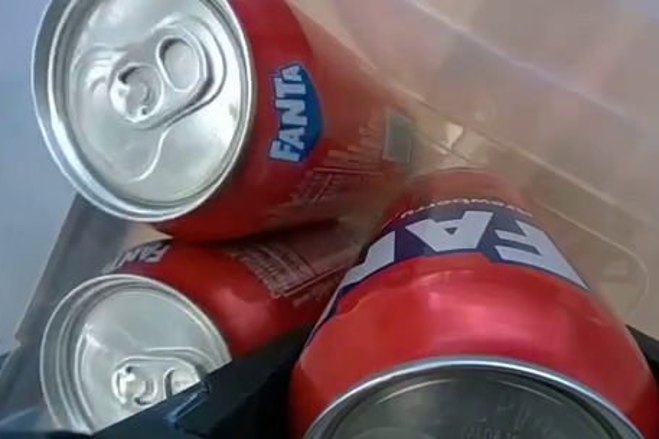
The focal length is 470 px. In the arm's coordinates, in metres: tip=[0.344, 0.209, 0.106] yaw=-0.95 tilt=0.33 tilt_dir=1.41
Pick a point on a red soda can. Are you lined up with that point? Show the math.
Red soda can: at (472, 377)
Spot straight below the gripper: (441, 346)
Offset right in the picture ≈ 0.011 m
Offset up in the picture ≈ 0.010 m (as if seen from straight overhead; perspective puts the point's pixel below the landing spot)
Picture right, in the arm's axes = (cos(yaw), sin(yaw)) = (cos(-0.95), sin(-0.95)) = (0.582, -0.813)
Picture up, in the arm's axes = (-sin(yaw), cos(yaw)) = (0.813, 0.582)
Move = offset right * picture right + offset up * picture up = 0.011 * (0.582, -0.813) + 0.010 * (0.813, 0.582) = (0.015, -0.003) m
New position = tip + move = (0.344, 0.209) + (0.015, -0.003) = (0.359, 0.206) m
Length of the move = sqrt(0.015^2 + (-0.003)^2) = 0.015 m
Lined up (within 0.02 m)? 0.015 < 0.02, so yes
